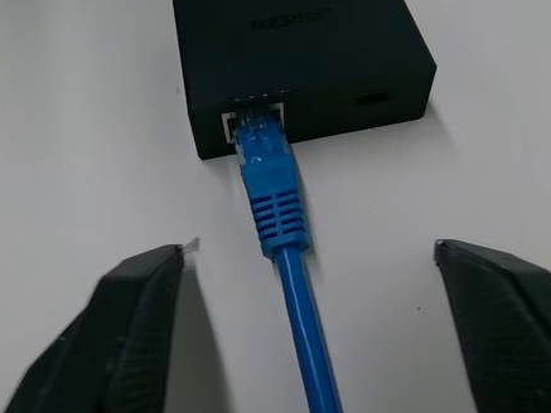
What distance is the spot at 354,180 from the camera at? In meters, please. 0.117
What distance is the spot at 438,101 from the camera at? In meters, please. 0.128
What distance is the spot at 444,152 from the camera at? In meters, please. 0.120
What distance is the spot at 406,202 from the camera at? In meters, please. 0.113
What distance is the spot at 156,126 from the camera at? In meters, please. 0.127
